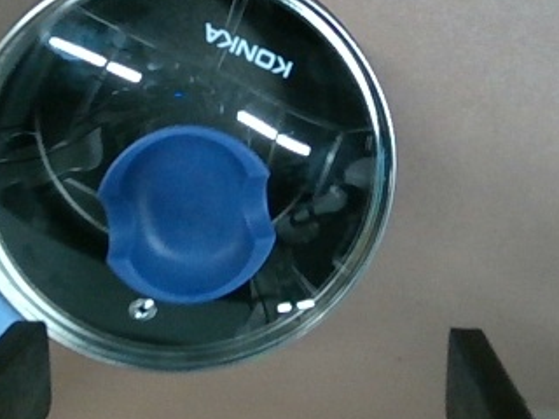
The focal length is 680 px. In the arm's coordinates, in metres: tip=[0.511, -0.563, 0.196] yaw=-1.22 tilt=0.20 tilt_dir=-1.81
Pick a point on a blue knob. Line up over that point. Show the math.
Blue knob: pixel (184, 194)
Going straight down, the gripper lands at: (228, 255)
Offset right in the image ≈ -0.014 m
Offset up in the image ≈ 0.021 m
Image right, in the arm's axes = (cos(yaw), sin(yaw)) = (cos(-1.22), sin(-1.22)) = (0.344, -0.939)
Image up, in the arm's axes = (-sin(yaw), cos(yaw)) = (0.939, 0.344)
Move = offset right * image right + offset up * image up = -0.014 * (0.344, -0.939) + 0.021 * (0.939, 0.344) = (0.015, 0.020) m
Target = tip + move = (0.511, -0.563) + (0.015, 0.020) = (0.526, -0.543) m
Length of the move = sqrt(0.015^2 + 0.020^2) = 0.025 m
Lined up to begin with (within 0.02 m)? 0.025 >= 0.02, so no
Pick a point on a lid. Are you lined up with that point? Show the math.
Lid: pixel (179, 151)
Going straight down, the gripper lands at: (228, 255)
Offset right in the image ≈ -0.014 m
Offset up in the image ≈ 0.037 m
Image right, in the arm's axes = (cos(yaw), sin(yaw)) = (cos(-1.22), sin(-1.22)) = (0.344, -0.939)
Image up, in the arm's axes = (-sin(yaw), cos(yaw)) = (0.939, 0.344)
Move = offset right * image right + offset up * image up = -0.014 * (0.344, -0.939) + 0.037 * (0.939, 0.344) = (0.030, 0.026) m
Target = tip + move = (0.511, -0.563) + (0.030, 0.026) = (0.541, -0.537) m
Length of the move = sqrt(0.030^2 + 0.026^2) = 0.040 m
Lined up (within 0.02 m)? 0.040 >= 0.02, so no
